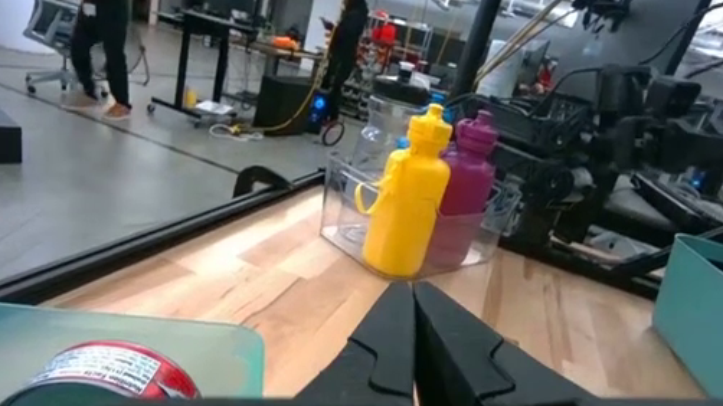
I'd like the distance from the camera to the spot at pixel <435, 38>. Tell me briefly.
Approximately 442 cm.
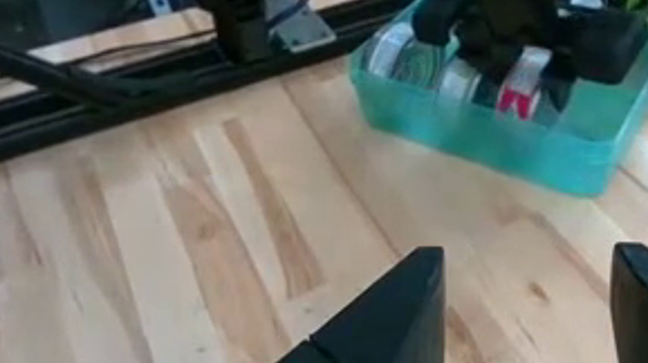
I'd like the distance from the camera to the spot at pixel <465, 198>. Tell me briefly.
Approximately 60 cm.
